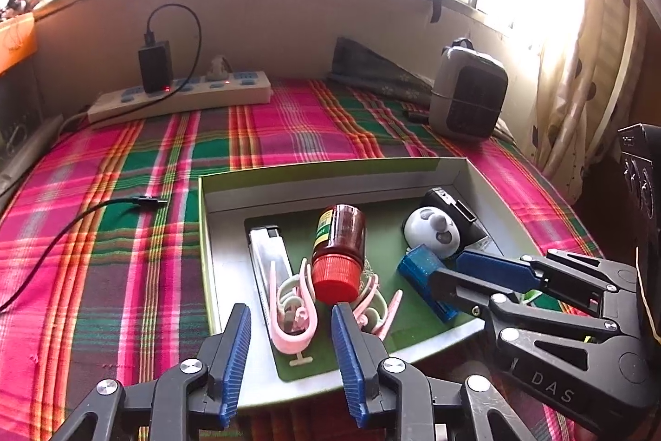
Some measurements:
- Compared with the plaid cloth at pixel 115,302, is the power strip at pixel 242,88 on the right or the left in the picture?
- right
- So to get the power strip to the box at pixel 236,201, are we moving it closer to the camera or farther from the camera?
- closer
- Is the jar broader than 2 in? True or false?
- false
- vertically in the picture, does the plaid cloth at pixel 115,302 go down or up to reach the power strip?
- up
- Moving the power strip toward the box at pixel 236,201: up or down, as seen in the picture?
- down
